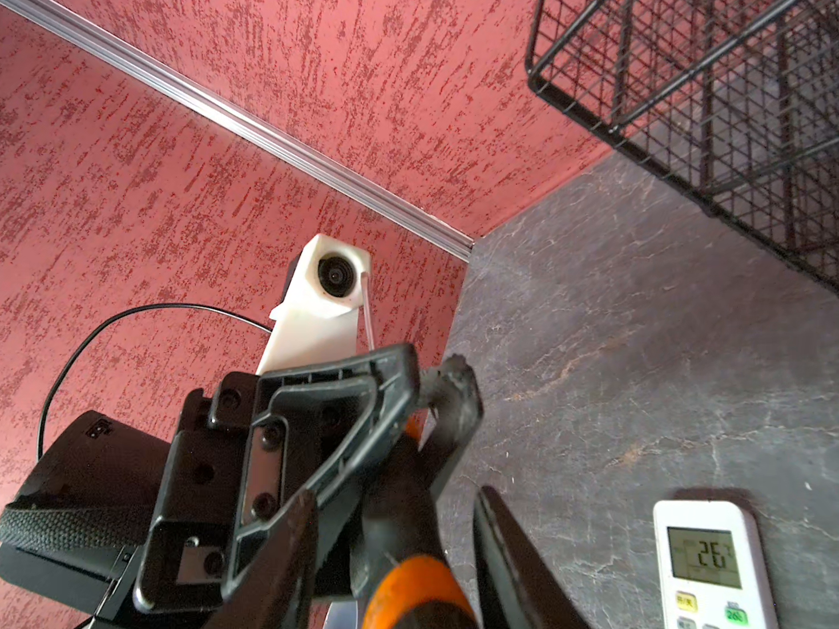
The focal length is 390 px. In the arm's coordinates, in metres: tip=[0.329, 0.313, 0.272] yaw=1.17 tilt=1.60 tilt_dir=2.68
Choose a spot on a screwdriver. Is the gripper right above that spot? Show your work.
Screwdriver: at (412, 584)
Where the gripper would land: (385, 508)
Error right in the image ~ 0.004 m
Error up in the image ~ -0.017 m
Image right, in the arm's axes = (cos(yaw), sin(yaw)) = (cos(1.17), sin(1.17)) = (0.390, 0.921)
Image up, in the arm's axes = (-sin(yaw), cos(yaw)) = (-0.921, 0.390)
Move = error right * image right + error up * image up = 0.004 * (0.390, 0.921) + (-0.017) * (-0.921, 0.390) = (0.017, -0.003) m
Target = tip + move = (0.329, 0.313) + (0.017, -0.003) = (0.346, 0.310) m
Length of the move = sqrt(0.017**2 + (-0.003)**2) = 0.017 m
Lined up (within 0.02 m)? 0.017 < 0.02, so yes
